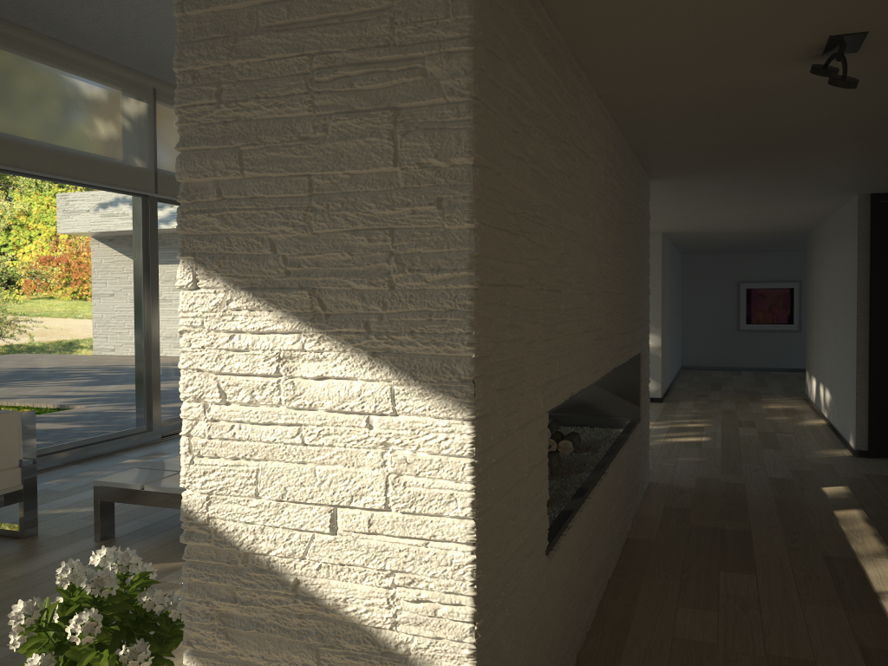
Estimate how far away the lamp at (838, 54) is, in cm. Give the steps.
Opposite edges: (853, 32), (843, 88)
Real size ≈ 17.3 cm
Size in pixels = √((853 − 843)² + (88 − 32)²) = 57 px
Focal length ≈ 770 px
Distance from the camera = focal length × real size / size in pixels = 770 × 17.3 / 57 = 233.7 cm
